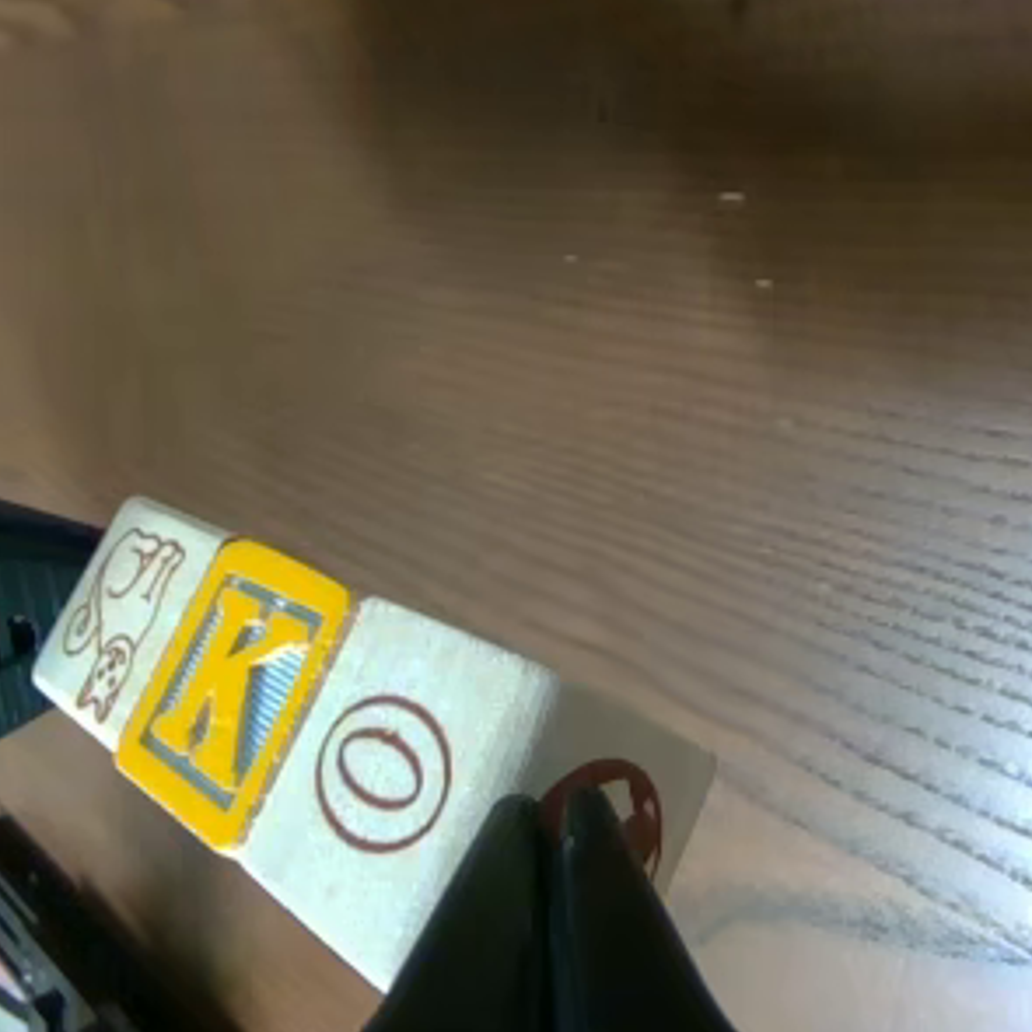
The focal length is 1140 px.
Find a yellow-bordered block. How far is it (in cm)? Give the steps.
Position in the image: (257, 641)
Edge pixels: (171, 808), (294, 561)
Size in pixels = √((294 - 171)² + (808 - 561)²) = 276 px
Real size ≈ 3.1 cm
Depth = focal length × real size / size in pixels = 1140 × 3.1 / 276 = 12.8 cm
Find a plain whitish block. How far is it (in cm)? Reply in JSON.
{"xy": [138, 578], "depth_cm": 15.1}
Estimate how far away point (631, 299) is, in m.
0.242
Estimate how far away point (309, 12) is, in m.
0.313
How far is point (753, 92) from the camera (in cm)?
21.2
